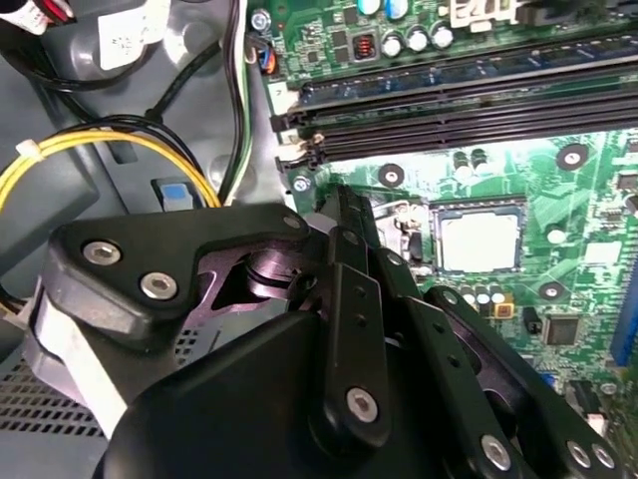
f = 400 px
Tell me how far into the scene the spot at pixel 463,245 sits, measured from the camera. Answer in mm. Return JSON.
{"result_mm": 190}
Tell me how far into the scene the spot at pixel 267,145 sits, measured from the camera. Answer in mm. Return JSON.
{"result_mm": 194}
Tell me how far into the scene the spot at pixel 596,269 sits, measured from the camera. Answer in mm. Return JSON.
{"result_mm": 192}
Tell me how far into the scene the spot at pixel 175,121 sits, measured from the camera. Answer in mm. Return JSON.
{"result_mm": 198}
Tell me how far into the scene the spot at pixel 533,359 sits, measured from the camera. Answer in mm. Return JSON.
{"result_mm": 233}
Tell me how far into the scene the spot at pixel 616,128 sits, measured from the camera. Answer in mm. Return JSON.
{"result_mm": 148}
